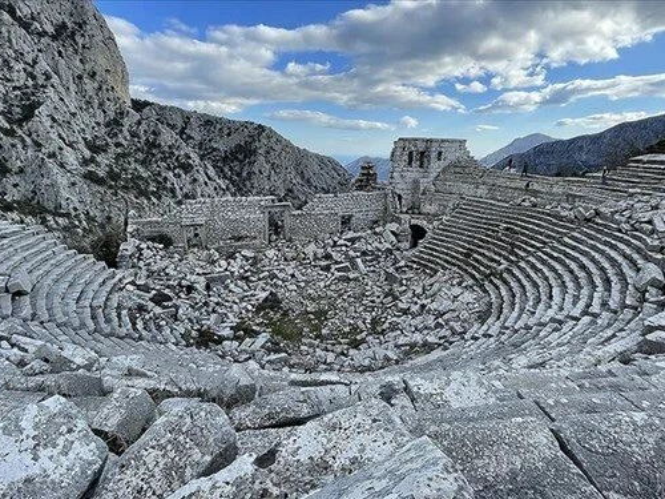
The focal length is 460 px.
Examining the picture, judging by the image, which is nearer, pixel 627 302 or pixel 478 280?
pixel 627 302

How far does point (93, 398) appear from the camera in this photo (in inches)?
146

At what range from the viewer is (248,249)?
19898 mm

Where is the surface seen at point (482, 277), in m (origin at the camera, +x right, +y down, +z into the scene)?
(4.78, 0.89, 14.79)

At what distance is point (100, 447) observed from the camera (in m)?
2.27

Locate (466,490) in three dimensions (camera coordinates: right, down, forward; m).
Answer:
(0.42, 0.76, 1.47)

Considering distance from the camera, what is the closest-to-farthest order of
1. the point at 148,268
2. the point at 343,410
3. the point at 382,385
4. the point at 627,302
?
1. the point at 343,410
2. the point at 382,385
3. the point at 627,302
4. the point at 148,268

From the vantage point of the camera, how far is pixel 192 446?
2.25 metres

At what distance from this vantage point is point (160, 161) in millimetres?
52473

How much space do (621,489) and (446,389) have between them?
4.93 ft

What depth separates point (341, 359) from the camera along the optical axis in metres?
10.7

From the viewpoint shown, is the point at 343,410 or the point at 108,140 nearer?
the point at 343,410

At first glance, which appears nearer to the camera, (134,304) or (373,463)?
(373,463)

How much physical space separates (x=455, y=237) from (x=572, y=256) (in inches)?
238

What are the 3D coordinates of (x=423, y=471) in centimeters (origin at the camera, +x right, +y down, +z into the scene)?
(31, 75, 156)

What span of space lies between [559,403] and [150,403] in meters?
2.67

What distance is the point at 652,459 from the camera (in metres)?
2.16

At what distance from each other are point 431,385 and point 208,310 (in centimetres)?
1123

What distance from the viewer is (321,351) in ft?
36.8

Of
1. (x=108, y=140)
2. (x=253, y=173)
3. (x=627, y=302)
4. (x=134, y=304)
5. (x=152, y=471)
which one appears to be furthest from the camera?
(x=253, y=173)

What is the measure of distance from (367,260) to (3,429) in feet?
56.7

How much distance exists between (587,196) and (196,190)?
44.5 metres

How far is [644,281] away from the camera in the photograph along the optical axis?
355 inches
